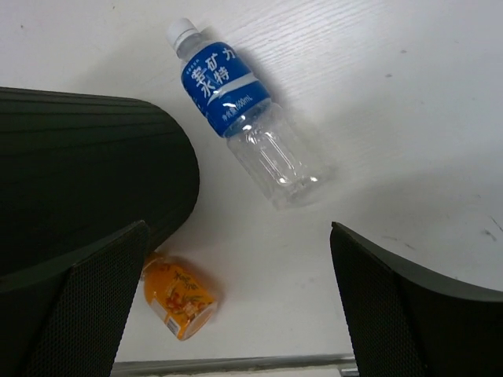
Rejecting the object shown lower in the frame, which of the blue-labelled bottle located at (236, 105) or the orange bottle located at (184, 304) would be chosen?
The blue-labelled bottle

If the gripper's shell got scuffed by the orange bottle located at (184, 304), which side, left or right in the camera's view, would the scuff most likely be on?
Left

